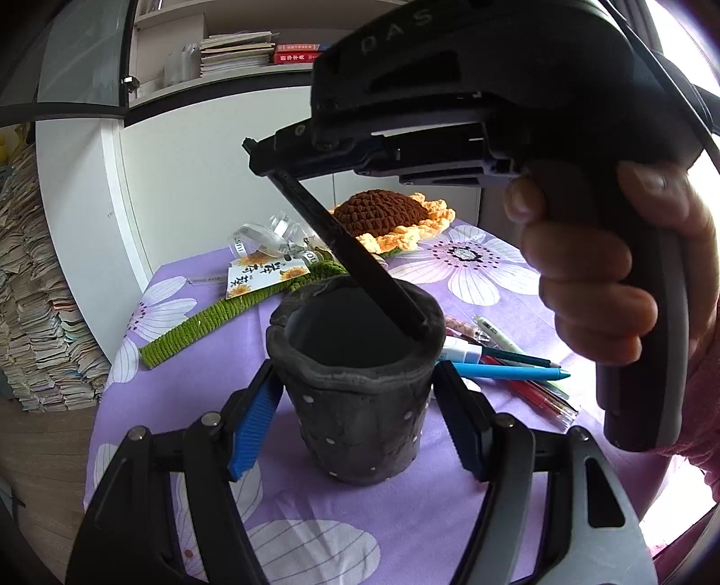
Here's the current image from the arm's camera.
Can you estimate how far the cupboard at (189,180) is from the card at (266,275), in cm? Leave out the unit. 44.4
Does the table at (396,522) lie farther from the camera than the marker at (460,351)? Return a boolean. false
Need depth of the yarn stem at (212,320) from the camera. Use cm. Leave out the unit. 24.6
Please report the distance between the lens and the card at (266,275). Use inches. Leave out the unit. 11.2
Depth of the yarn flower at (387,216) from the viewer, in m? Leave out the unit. 0.321
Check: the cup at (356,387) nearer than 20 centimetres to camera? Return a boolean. true
